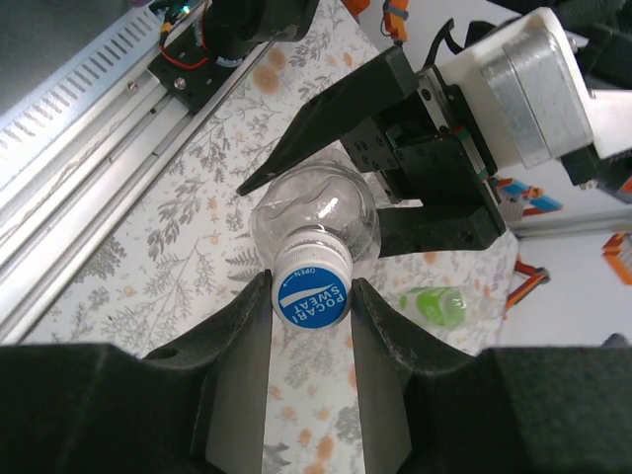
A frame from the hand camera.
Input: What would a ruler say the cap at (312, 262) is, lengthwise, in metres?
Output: close to 0.038 m
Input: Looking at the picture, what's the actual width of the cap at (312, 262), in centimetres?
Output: I'd say 2.7 cm.
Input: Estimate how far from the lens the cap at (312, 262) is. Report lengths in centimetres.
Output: Somewhere near 13.6 cm.
